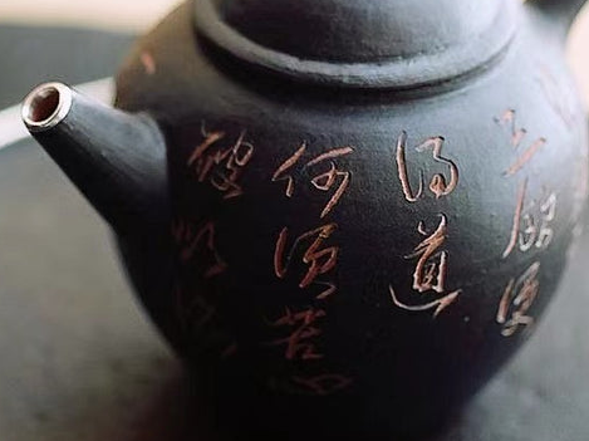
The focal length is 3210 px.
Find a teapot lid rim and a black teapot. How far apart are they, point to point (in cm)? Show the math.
Teapot lid rim: pixel (358, 69), depth ≈ 60.6 cm
Black teapot: pixel (354, 160), depth ≈ 60.3 cm
Difference in the image plane ≈ 1.7 cm
Depth difference = 60.6 - 60.3 = 0.3 cm
Total distance = √(difference in the image plane² + depth difference²) = √(1.7² + 0.3²) = 1.7 cm
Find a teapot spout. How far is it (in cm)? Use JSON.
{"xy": [102, 155], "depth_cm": 61.4}
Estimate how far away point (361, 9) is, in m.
0.609
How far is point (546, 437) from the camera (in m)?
0.649
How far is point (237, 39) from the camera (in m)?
0.617
